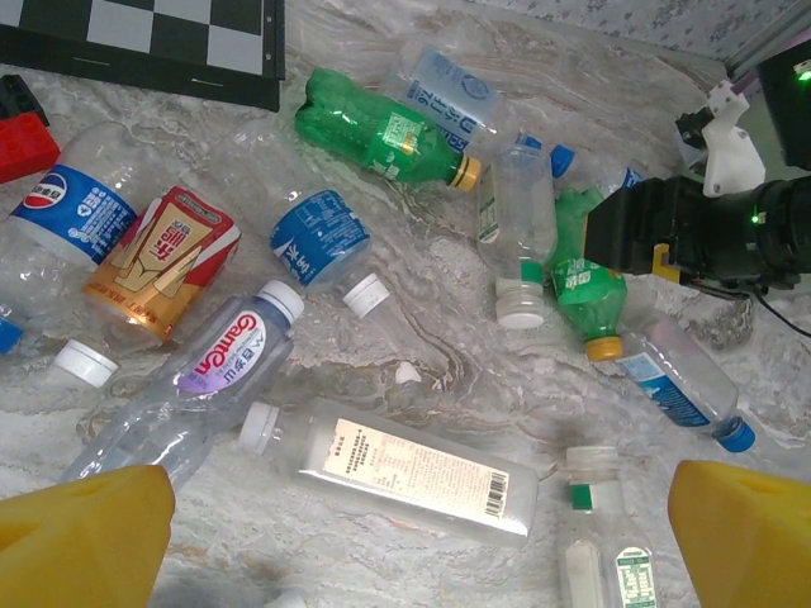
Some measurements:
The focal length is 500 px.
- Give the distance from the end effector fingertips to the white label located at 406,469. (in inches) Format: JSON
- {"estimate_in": 9.2}
